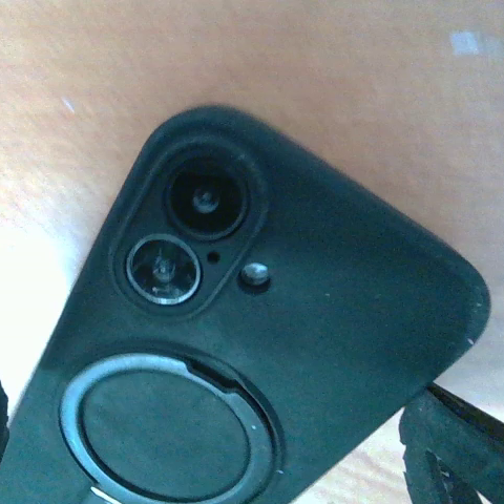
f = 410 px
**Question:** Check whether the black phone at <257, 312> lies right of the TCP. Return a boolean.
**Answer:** True

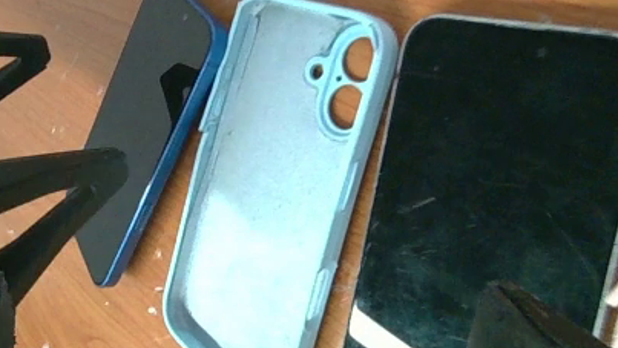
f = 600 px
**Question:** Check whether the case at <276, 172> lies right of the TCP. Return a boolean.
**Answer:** True

